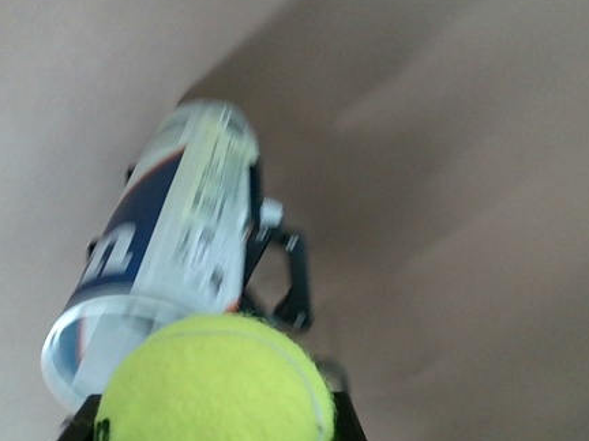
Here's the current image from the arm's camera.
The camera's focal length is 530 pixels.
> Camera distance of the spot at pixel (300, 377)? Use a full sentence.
The distance between the lens and the spot at pixel (300, 377) is 5.3 in.
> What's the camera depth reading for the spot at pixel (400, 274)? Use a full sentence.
The photo places the spot at pixel (400, 274) at a depth of 17.9 in.
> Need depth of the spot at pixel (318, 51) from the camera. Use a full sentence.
The distance from the camera to the spot at pixel (318, 51) is 13.5 in.
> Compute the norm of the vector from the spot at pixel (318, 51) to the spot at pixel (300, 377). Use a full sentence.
The spot at pixel (318, 51) and the spot at pixel (300, 377) sit about 10.1 in from each other.
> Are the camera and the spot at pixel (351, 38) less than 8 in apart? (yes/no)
no
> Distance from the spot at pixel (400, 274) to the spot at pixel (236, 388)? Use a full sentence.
The real-world distance between the spot at pixel (236, 388) and the spot at pixel (400, 274) is approximately 13.5 in.
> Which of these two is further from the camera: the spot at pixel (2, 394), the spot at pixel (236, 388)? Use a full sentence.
Ranking the spot at pixel (2, 394) and the spot at pixel (236, 388) by depth, the farther comes out as the spot at pixel (2, 394).
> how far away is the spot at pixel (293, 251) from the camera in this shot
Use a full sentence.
The depth of the spot at pixel (293, 251) is 12.3 in.
